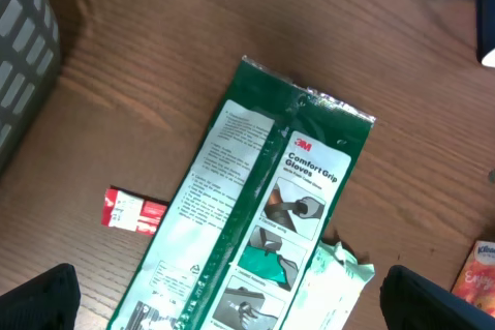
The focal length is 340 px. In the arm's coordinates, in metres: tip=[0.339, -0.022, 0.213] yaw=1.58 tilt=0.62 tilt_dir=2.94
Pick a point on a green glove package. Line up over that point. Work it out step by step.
Green glove package: at (210, 294)
Spot straight below the gripper: (192, 238)
Offset right in the image ≈ 0.017 m
Offset up in the image ≈ -0.046 m
Image right, in the arm's axes = (cos(yaw), sin(yaw)) = (cos(1.58), sin(1.58)) = (-0.009, 1.000)
Image up, in the arm's axes = (-sin(yaw), cos(yaw)) = (-1.000, -0.009)
Move = offset right · image right + offset up · image up = 0.017 · (-0.009, 1.000) + (-0.046) · (-1.000, -0.009) = (0.046, 0.017) m
Target = tip + move = (0.339, -0.022) + (0.046, 0.017) = (0.385, -0.005) m
Length of the move = √(0.046² + 0.017²) = 0.049 m
Lined up before the move (within 0.02 m)? 0.049 ≥ 0.02, so no
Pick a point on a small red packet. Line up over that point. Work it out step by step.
Small red packet: at (134, 211)
Spot straight below the gripper: (192, 238)
Offset right in the image ≈ -0.051 m
Offset up in the image ≈ 0.022 m
Image right, in the arm's axes = (cos(yaw), sin(yaw)) = (cos(1.58), sin(1.58)) = (-0.009, 1.000)
Image up, in the arm's axes = (-sin(yaw), cos(yaw)) = (-1.000, -0.009)
Move = offset right · image right + offset up · image up = -0.051 · (-0.009, 1.000) + 0.022 · (-1.000, -0.009) = (-0.022, -0.051) m
Target = tip + move = (0.339, -0.022) + (-0.022, -0.051) = (0.317, -0.073) m
Length of the move = √((-0.022)² + (-0.051)²) = 0.056 m
Lined up before the move (within 0.02 m)? 0.056 ≥ 0.02, so no
